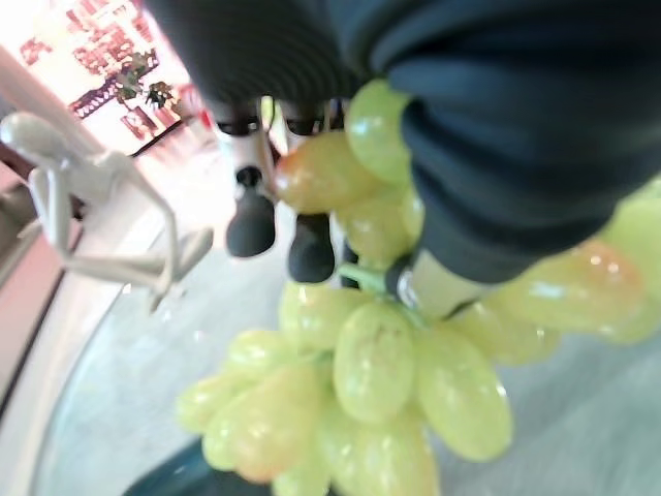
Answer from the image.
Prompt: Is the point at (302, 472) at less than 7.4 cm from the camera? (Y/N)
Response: N

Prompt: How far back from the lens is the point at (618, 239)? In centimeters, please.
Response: 9.0 cm

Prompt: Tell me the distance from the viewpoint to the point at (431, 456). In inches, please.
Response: 3.7 in

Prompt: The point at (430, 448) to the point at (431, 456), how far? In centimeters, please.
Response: 0.2 cm

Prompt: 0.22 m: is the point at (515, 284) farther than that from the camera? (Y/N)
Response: N

